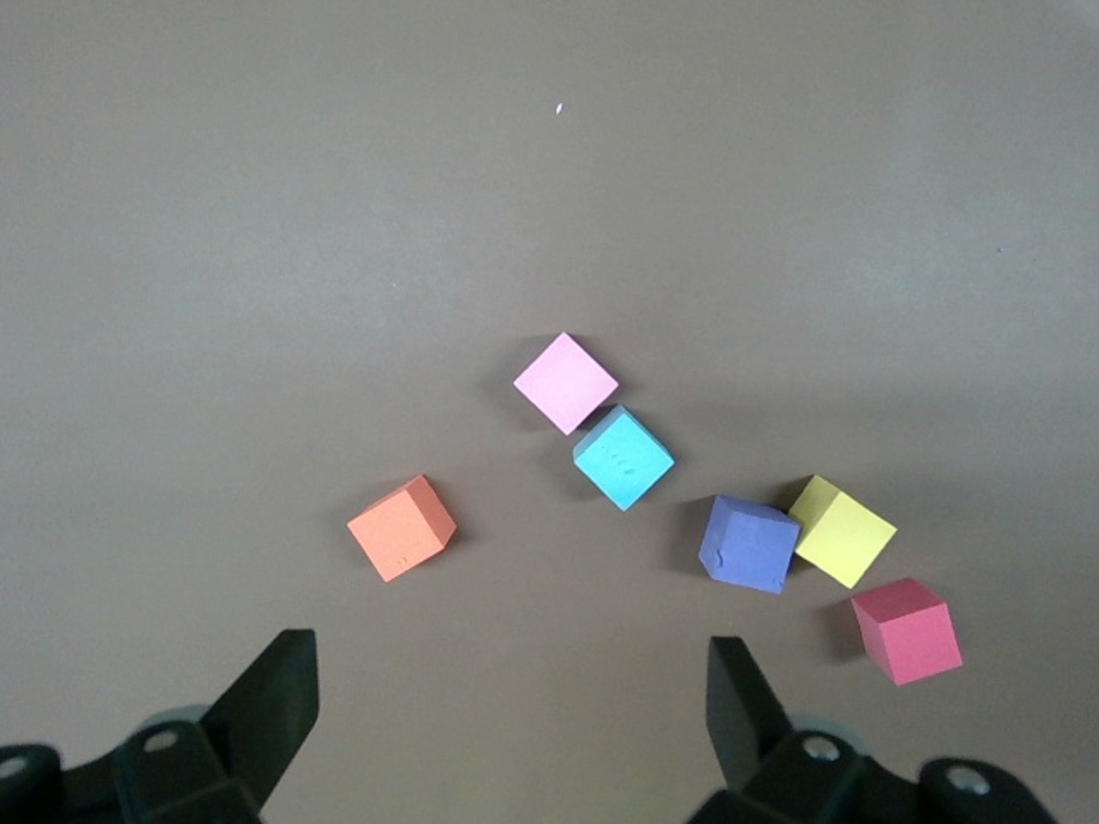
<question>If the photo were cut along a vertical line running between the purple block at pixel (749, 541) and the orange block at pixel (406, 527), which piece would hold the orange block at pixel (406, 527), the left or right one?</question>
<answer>Left.</answer>
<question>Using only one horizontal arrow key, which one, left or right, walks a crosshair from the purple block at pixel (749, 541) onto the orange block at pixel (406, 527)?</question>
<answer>Left.</answer>
